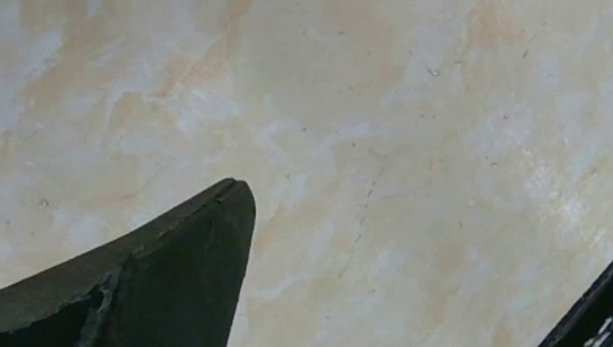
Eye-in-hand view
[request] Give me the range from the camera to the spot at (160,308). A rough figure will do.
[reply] about 111 millimeters
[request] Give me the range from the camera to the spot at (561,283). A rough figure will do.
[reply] about 350 millimeters
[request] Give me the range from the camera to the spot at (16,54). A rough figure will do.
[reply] about 206 millimeters
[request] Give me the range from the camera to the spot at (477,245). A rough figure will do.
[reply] about 313 millimeters
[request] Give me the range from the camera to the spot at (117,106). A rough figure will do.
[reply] about 223 millimeters
